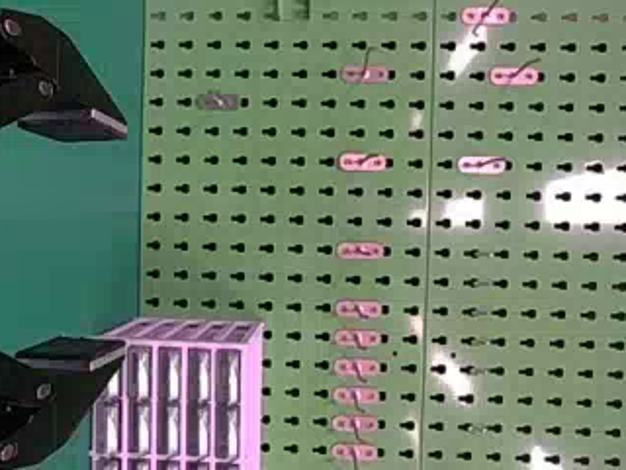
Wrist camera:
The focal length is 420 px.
Question: Is the point at (x=202, y=136) less than 360 mm out from the lens?
Answer: No

Question: Please report how much more distance separates the camera from the point at (x=288, y=239) than from the point at (x=8, y=341).
Answer: Roughly 300 mm

Question: Which of the point at (x=589, y=435) and the point at (x=212, y=361) is at the greater distance from the camera?
Answer: The point at (x=589, y=435)

Question: What's the distance to the point at (x=339, y=124) from the camera position?
Answer: Roughly 718 mm

Question: What's the depth to the point at (x=398, y=255)?
Answer: Roughly 719 mm

